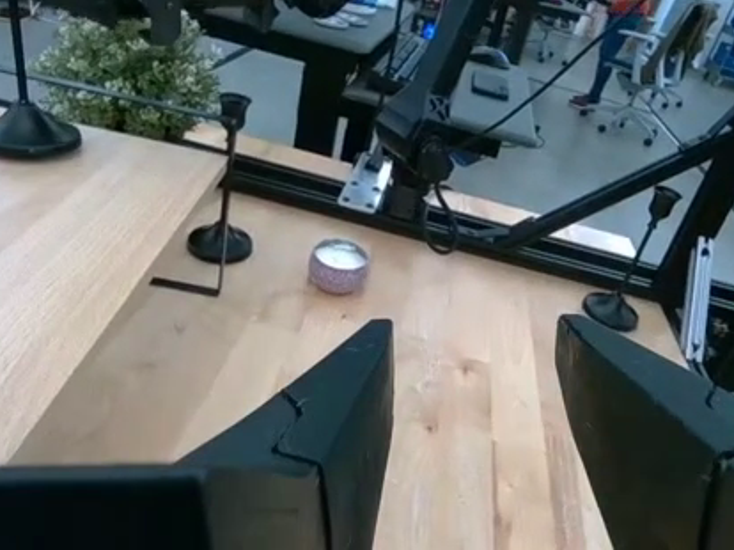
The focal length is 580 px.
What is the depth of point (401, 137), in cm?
69.1
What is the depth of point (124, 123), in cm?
58.1
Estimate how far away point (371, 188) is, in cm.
78.3
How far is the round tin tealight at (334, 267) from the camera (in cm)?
60.0
